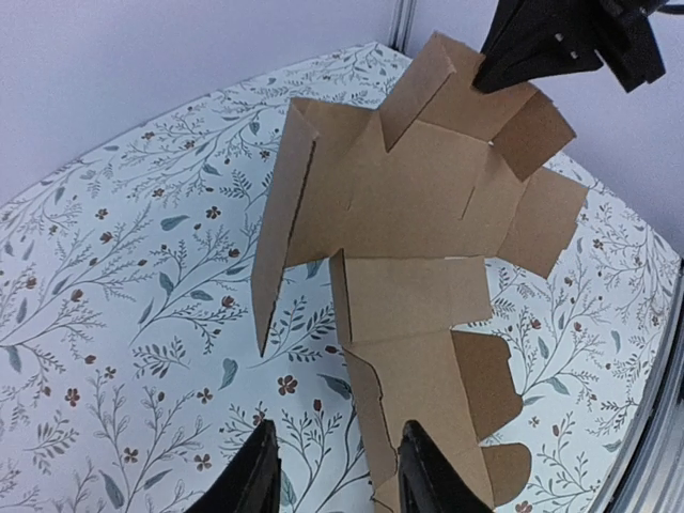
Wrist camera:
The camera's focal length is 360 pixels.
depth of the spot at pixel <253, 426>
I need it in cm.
25.6 centimeters, roughly.
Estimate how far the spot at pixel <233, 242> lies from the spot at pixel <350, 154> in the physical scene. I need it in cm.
About 19.9 centimeters.
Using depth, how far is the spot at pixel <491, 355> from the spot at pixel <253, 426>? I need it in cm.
roughly 21.2 centimeters
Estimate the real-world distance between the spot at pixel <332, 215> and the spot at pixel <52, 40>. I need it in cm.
41.4 centimeters or so.
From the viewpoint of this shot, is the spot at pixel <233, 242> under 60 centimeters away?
Yes
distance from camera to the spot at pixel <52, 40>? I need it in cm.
I'd say 29.0 centimeters.
